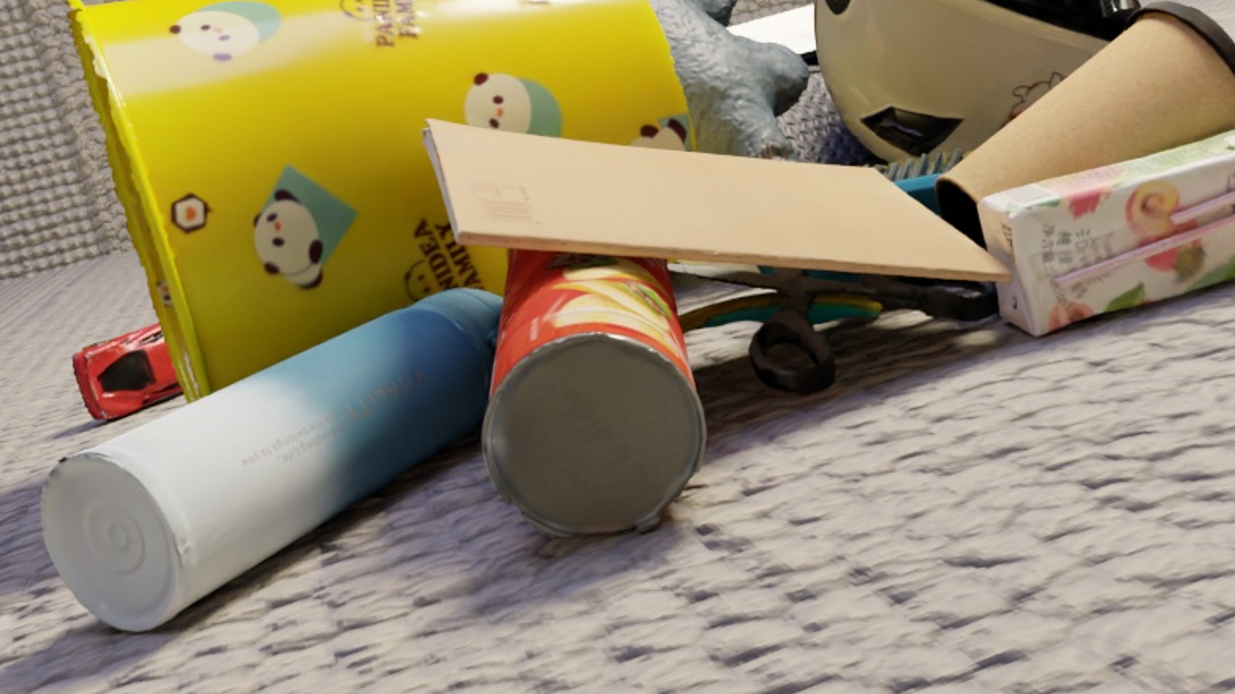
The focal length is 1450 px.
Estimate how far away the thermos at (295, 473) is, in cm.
56.6
